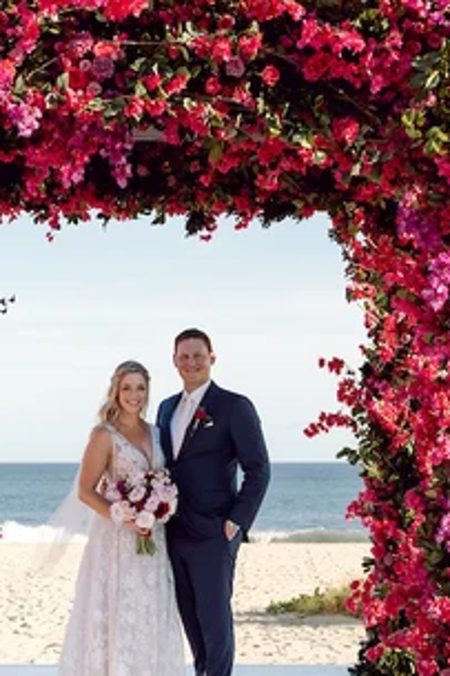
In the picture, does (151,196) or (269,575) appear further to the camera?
(269,575)

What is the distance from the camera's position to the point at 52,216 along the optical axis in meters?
7.58

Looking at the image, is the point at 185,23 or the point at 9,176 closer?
the point at 185,23

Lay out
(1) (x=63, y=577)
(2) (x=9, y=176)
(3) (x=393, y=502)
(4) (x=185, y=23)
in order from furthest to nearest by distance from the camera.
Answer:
(1) (x=63, y=577) > (3) (x=393, y=502) > (2) (x=9, y=176) > (4) (x=185, y=23)

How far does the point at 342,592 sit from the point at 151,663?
41.5ft

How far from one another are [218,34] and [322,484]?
6287 cm

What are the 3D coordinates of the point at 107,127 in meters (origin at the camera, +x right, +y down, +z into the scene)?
(-0.49, -0.88, 6.37)

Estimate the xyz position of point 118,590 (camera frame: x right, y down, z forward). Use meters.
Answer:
(-0.54, 1.29, 7.51)

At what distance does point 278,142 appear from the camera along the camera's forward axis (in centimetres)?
645

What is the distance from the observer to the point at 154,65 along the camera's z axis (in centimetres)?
639

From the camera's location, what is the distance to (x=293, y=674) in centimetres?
976

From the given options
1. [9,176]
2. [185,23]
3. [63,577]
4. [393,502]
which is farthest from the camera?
[63,577]

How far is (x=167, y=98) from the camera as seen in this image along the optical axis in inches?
250

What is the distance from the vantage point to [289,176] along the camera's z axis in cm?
696

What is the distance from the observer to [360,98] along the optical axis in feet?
21.6

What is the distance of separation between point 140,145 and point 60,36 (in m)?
0.99

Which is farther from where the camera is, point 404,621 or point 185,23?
point 404,621

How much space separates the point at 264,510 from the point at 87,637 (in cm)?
4936

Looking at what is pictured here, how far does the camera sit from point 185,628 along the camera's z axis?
789 centimetres

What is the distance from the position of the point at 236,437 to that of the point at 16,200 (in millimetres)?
1606

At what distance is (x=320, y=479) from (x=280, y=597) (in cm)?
4918

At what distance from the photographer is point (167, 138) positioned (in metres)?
6.48

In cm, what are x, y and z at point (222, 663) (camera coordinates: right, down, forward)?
(-1, 165, 744)
